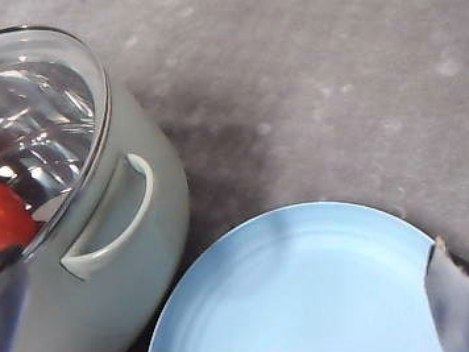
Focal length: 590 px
What's the lateral misalignment of the plate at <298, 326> relative to the jaws? 4 centimetres right
distance left right from fingers to the lid at <28, 87>? 15 centimetres left
I'm the arm. In my wrist camera, how far is the plate above or below where I'm pointing? 17 centimetres down
how much further does the gripper need to advance to be level with the plate 19 centimetres
